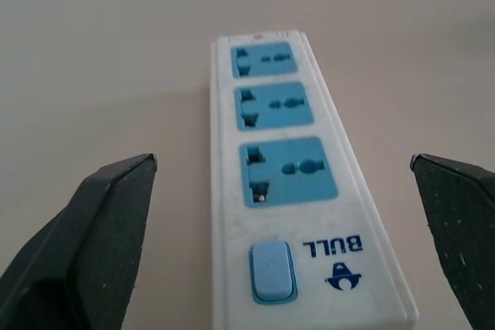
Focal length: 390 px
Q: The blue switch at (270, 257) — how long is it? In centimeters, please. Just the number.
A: 1.8
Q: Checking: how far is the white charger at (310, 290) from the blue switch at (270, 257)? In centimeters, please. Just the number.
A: 1.4
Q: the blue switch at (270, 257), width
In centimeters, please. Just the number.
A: 1.2
